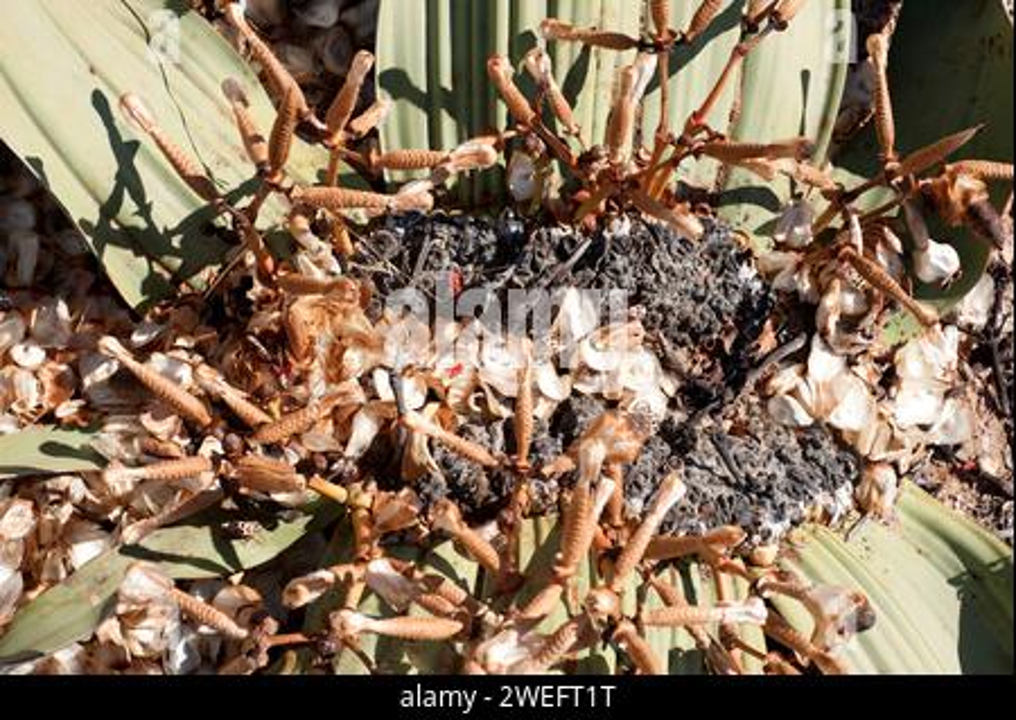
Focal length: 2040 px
[request] What depth would a depth sensor at the camera report for the surface at (308, 296) (inches)? No need to be exact. Just the number.
[reply] 46
[request] distance from camera to the dried cone at (883, 95) (inches)? No need to be exact. Just the number.
[reply] 46
[request] In this picture, how far from the camera is the surface at (768, 533) (inches)? No need to be exact. Just the number.
[reply] 48
[request] How far off is the surface at (531, 549) from whoever took this picture (inches)? No need to be exact. Just the number.
[reply] 47
[request] Range to the surface at (599, 34) (inches)? No need to be exact. Just the number.
[reply] 47
